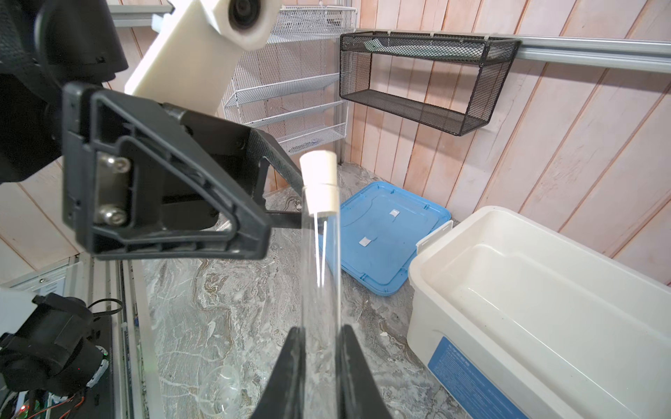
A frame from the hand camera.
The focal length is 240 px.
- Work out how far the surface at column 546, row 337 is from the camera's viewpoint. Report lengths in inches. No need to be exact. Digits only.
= 15
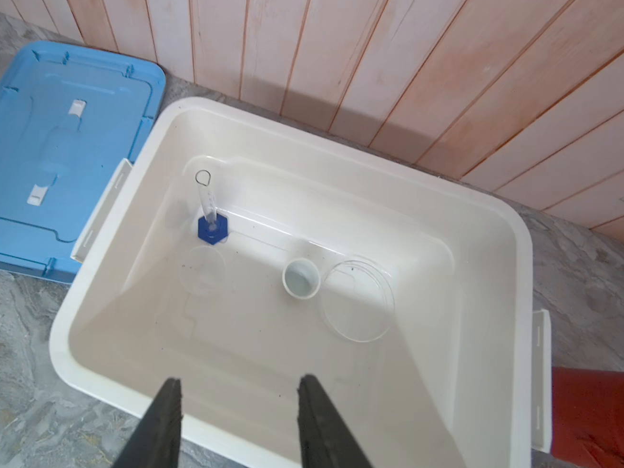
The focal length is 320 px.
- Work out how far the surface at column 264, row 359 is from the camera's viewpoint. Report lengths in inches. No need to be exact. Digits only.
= 15
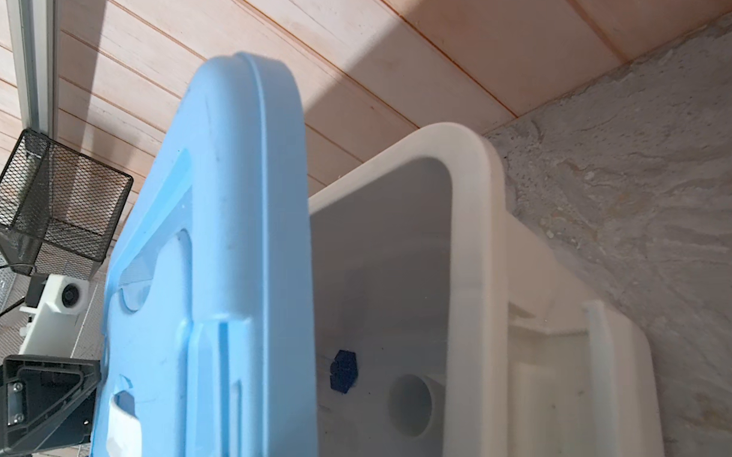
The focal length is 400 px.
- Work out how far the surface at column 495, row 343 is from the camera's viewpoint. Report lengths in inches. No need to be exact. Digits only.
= 5
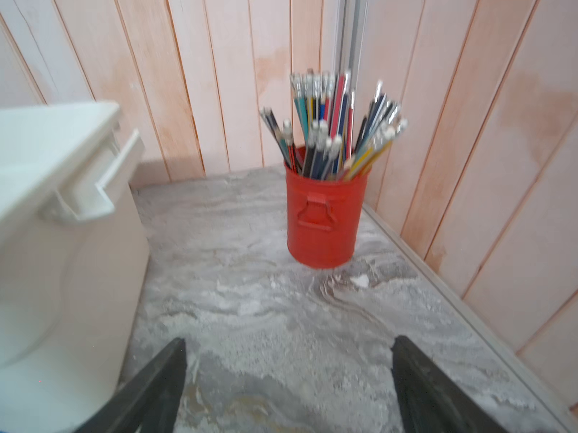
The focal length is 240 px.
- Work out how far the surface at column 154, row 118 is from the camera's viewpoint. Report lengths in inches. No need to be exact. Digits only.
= 16
